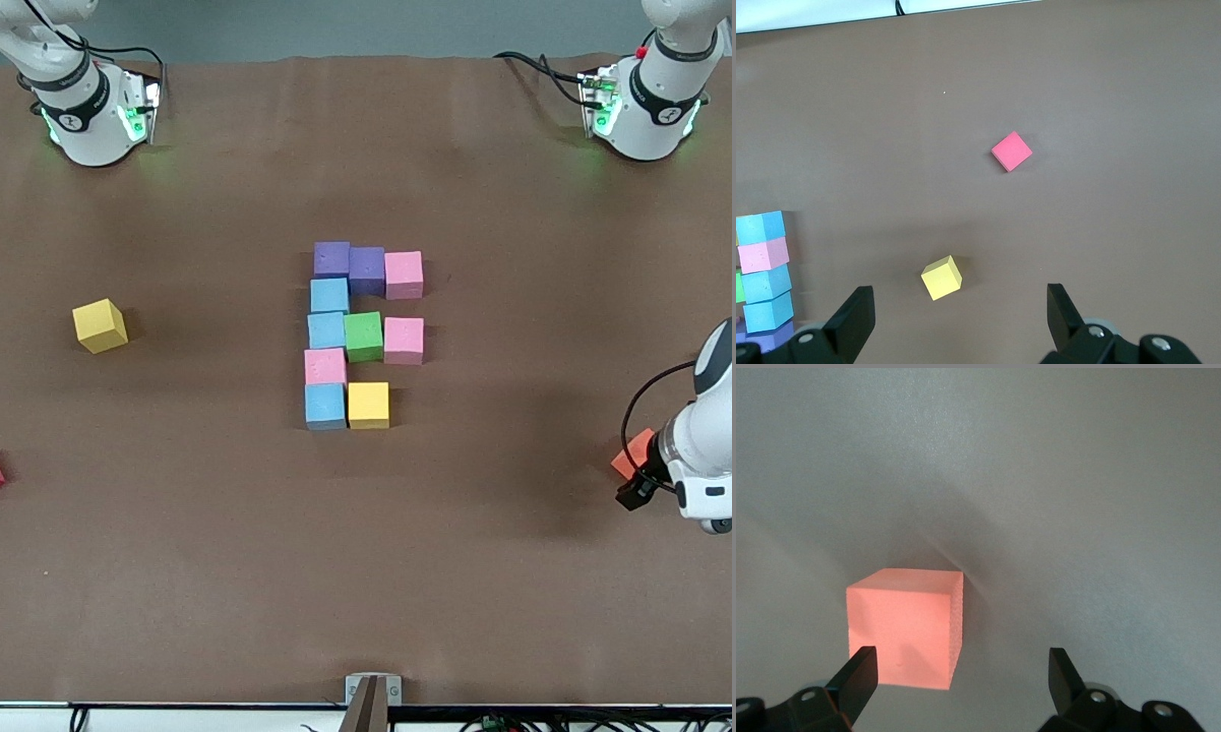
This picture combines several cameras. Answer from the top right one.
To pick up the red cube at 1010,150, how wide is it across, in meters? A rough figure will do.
0.06 m
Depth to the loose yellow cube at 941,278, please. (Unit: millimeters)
600 mm
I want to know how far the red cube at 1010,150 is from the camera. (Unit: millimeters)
591 mm
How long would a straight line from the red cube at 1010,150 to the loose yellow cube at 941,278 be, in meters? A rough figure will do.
0.30 m
